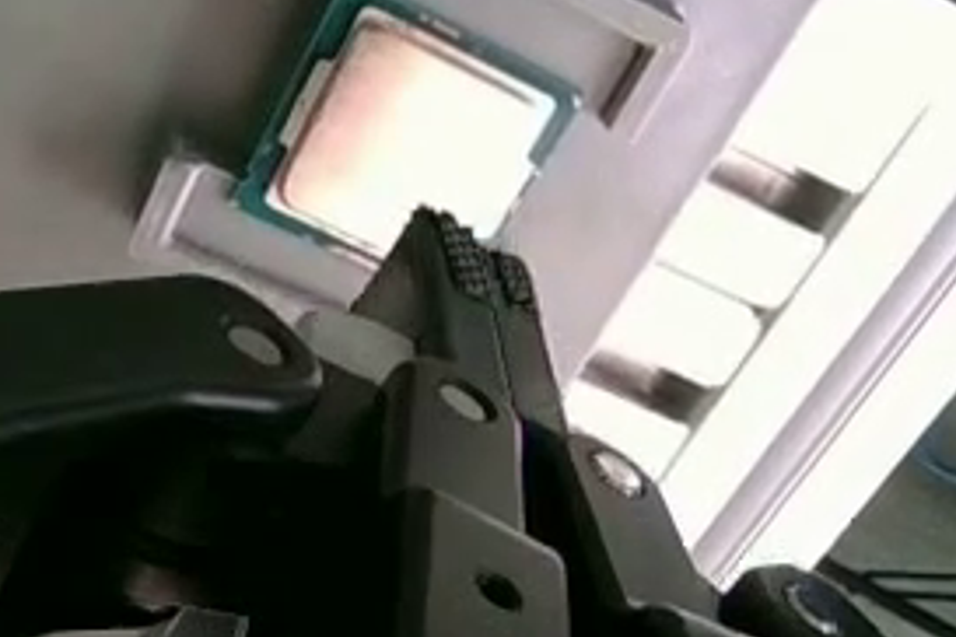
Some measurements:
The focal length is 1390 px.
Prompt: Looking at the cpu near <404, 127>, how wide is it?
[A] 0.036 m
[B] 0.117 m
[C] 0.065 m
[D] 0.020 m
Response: A

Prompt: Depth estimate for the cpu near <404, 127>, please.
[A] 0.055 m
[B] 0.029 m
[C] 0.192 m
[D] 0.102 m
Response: C

